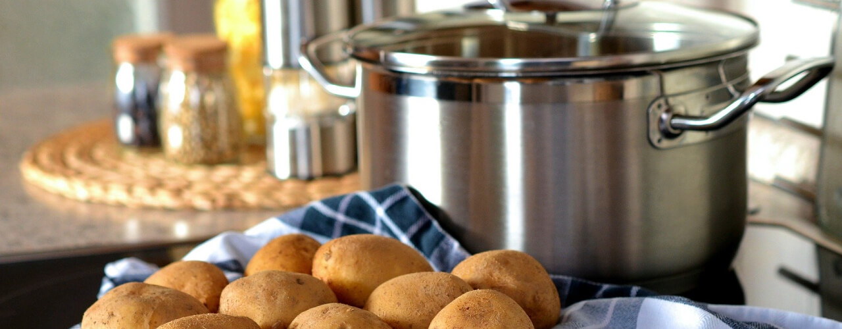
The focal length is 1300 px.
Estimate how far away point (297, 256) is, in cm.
81.4
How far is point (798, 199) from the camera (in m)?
1.083
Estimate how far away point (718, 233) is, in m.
0.860
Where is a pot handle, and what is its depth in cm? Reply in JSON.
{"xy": [752, 96], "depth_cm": 80.6}
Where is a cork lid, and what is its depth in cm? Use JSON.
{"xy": [196, 53], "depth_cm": 119.0}
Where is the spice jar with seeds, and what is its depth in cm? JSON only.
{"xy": [200, 103], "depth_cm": 120.4}
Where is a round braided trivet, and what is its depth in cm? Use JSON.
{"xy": [162, 178], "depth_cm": 117.9}
